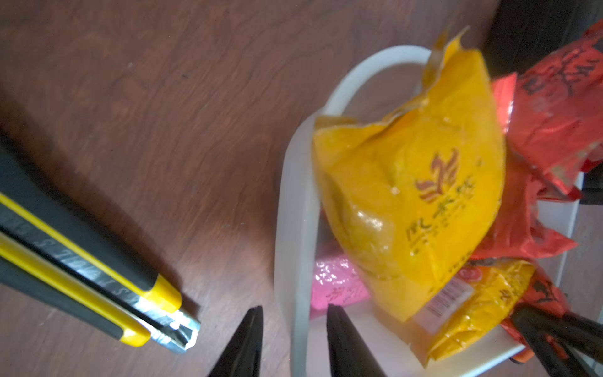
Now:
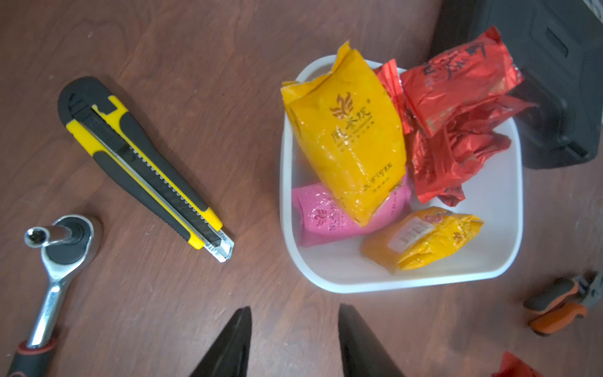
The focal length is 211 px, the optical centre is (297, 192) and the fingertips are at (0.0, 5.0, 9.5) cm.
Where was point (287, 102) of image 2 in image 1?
[322, 162]
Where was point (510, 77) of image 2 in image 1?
out of view
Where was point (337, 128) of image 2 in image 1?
[419, 218]
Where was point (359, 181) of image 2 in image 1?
[426, 285]
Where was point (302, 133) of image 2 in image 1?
[348, 225]
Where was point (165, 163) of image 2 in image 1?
[71, 217]
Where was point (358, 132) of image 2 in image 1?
[449, 218]
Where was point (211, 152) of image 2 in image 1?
[162, 180]
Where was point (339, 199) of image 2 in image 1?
[384, 304]
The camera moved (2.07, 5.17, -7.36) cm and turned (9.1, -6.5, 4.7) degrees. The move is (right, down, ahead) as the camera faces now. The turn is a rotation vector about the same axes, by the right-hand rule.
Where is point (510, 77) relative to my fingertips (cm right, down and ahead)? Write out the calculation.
Match in image 1: out of view, so can't triangulate
Depth ~ 16.2 cm
Right of the camera ~ 16.4 cm
Down from the camera ~ -8.3 cm
Offset = (right, down, depth) - fingertips = (16.4, -8.3, 16.2) - (0.0, 5.0, 9.5) = (16.4, -13.3, 6.7) cm
Between the fingers? no
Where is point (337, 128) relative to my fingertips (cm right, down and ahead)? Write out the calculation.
Match in image 1: (419, 218)
Lens distortion: small
Corrected for the turn = (419, 218) rotated by (-9.1, 6.5, -4.7) degrees = (461, 244)
Disparity in x = 461 - 337 = 124 px
Pixels from centre = 461 - 297 = 164 px
Depth = (focal length * move right - pixels from centre * move ahead) / disparity = (211 * 2.07 - 164 * (-7.36)) / 124 = (436.77 - (-1207.04)) / 124 = 1643.81 / 124 = 13.3 cm
Right of the camera ~ 2.5 cm
Down from the camera ~ -3.7 cm
Offset = (right, down, depth) - fingertips = (2.5, -3.7, 13.3) - (0.0, 5.0, 9.5) = (2.5, -8.7, 3.8) cm
Between the fingers? no
